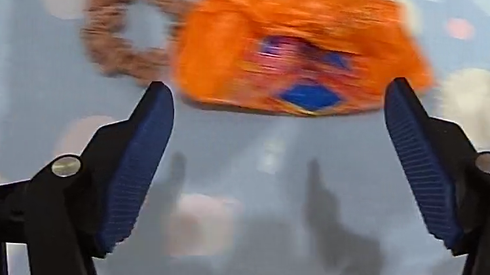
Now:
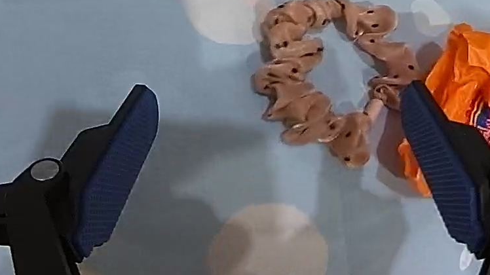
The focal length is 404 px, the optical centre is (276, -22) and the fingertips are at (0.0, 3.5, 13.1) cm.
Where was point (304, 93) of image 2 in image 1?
[107, 36]
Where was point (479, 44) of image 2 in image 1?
out of view
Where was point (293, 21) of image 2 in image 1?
out of view
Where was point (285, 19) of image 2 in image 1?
out of view
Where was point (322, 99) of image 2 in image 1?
[124, 40]
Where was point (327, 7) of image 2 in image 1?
out of view
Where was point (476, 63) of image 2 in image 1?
out of view
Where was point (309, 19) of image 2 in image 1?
out of view
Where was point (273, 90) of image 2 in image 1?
[89, 38]
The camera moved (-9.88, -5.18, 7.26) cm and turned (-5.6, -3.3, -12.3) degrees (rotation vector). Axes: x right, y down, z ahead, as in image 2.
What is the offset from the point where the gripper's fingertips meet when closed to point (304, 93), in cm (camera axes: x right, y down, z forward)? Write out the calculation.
Same point in image 1: (107, 36)
Lens distortion: too large to triangulate
Depth by eye ≈ 15.1 cm
Right of the camera ≈ 1.1 cm
Down from the camera ≈ 4.5 cm
Offset = (right, down, depth) − fingertips = (1.1, 4.5, 15.1) − (0.0, 3.5, 13.1) = (1.1, 1.0, 2.0) cm
Is that point where the fingertips would close? no
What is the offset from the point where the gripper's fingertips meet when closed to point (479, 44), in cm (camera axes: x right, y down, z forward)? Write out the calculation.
Same point in image 1: out of view, so can't triangulate
Depth by eye ≈ 15.5 cm
Right of the camera ≈ 8.6 cm
Down from the camera ≈ 2.8 cm
Offset = (right, down, depth) − fingertips = (8.6, 2.8, 15.5) − (0.0, 3.5, 13.1) = (8.6, -0.7, 2.4) cm
Is that point where the fingertips would close? no
